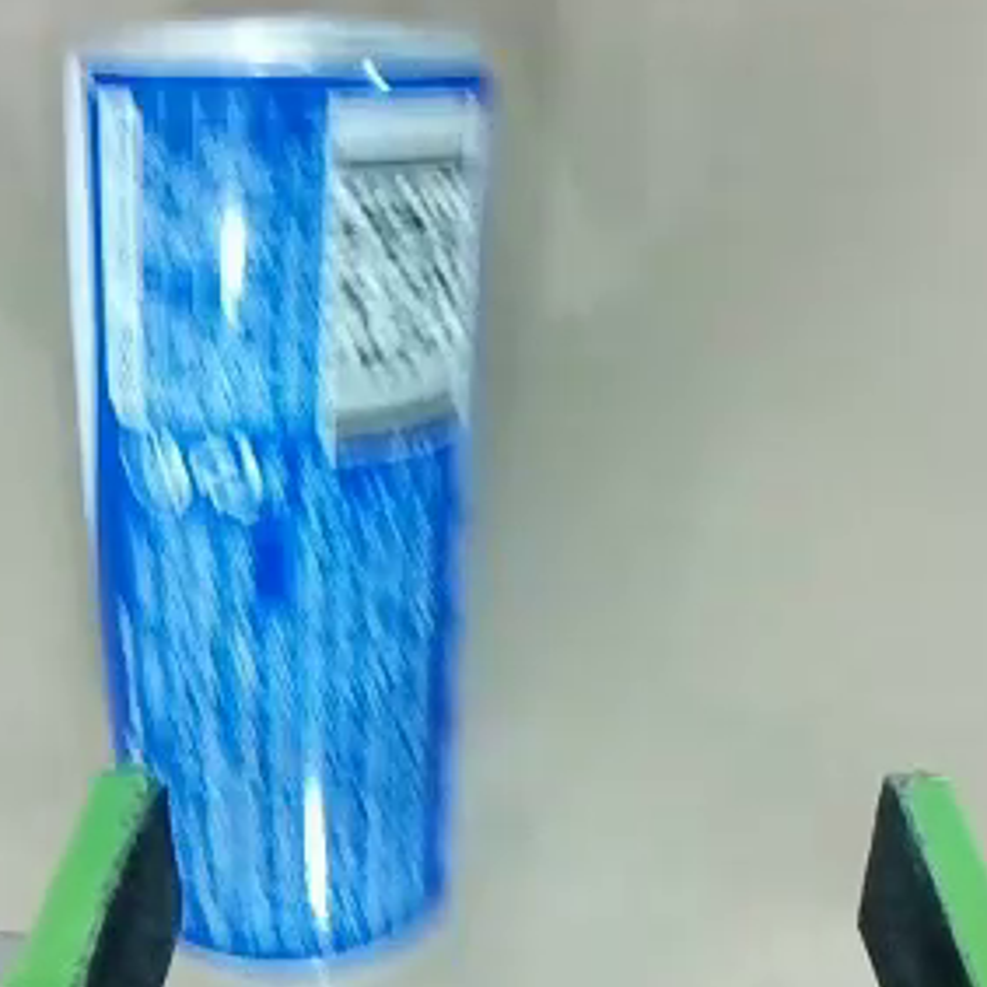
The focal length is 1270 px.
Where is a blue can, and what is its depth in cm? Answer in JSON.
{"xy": [278, 484], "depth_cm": 15.5}
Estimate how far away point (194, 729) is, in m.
0.169
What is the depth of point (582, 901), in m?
0.253
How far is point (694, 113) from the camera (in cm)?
19.4
